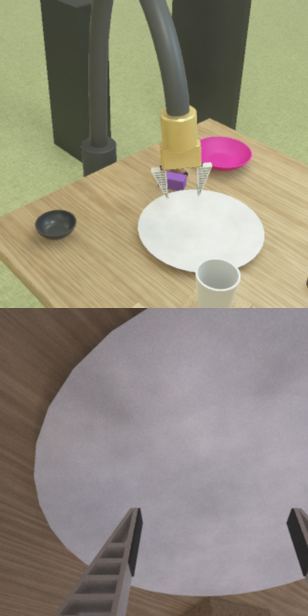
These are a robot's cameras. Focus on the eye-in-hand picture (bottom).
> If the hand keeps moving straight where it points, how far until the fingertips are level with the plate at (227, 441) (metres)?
0.055
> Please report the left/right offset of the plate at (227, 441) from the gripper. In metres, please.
0.011 right
